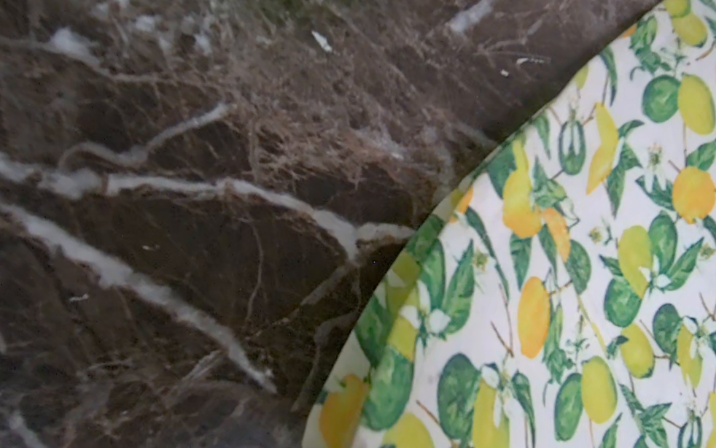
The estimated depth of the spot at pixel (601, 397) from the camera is 18.3 centimeters.
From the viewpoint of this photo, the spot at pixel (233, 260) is 13.7 centimeters away.
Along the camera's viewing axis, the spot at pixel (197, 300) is 13.2 centimeters out.
